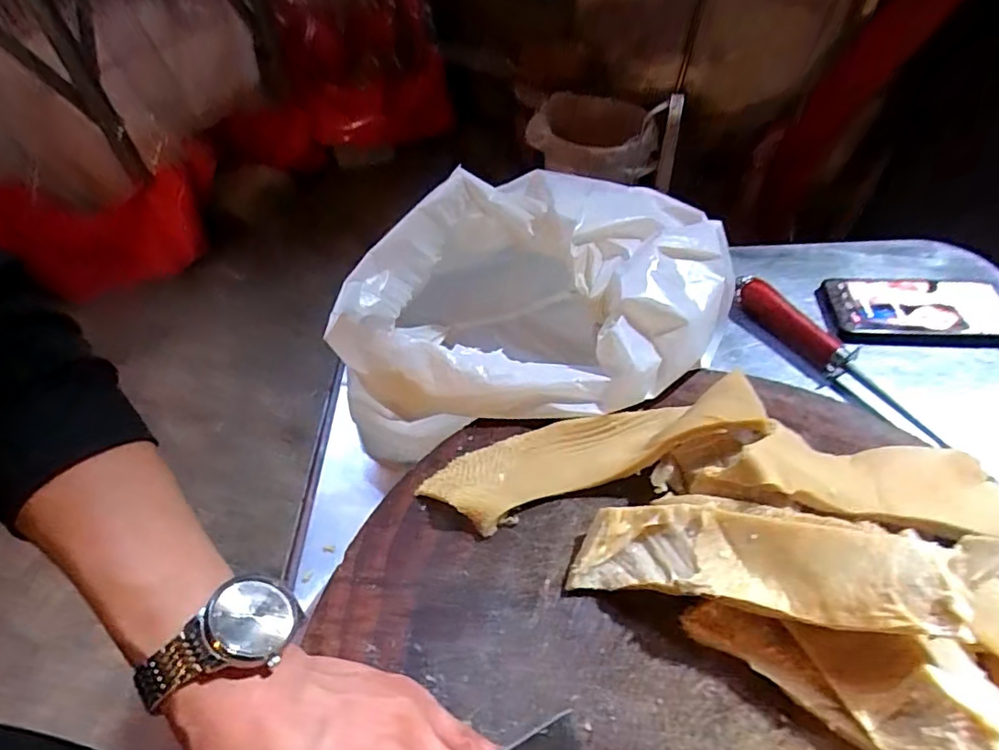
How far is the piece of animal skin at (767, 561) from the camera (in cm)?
29.7
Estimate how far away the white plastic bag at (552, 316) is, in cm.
49.2
